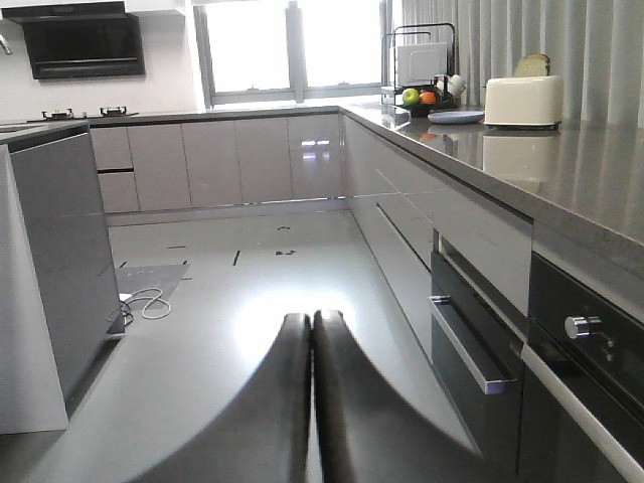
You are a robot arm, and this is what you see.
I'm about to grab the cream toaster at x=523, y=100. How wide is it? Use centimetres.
13.7 cm.
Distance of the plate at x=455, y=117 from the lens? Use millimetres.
1834 mm.
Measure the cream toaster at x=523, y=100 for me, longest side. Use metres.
0.224 m.
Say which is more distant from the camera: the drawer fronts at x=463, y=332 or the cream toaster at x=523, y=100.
The cream toaster.
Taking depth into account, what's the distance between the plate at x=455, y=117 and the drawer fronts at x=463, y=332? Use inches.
35.4 in.
